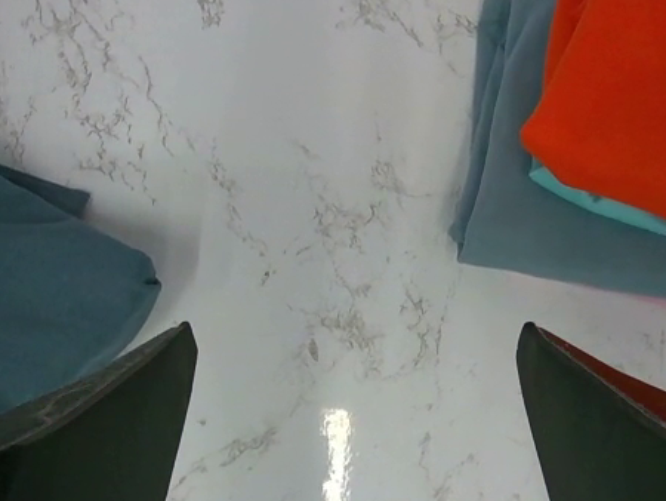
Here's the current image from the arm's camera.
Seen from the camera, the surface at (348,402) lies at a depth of 14.4 in.
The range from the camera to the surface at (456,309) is 14.8 in.
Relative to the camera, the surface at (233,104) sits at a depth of 15.2 in.
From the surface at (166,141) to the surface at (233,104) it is 1.9 in.
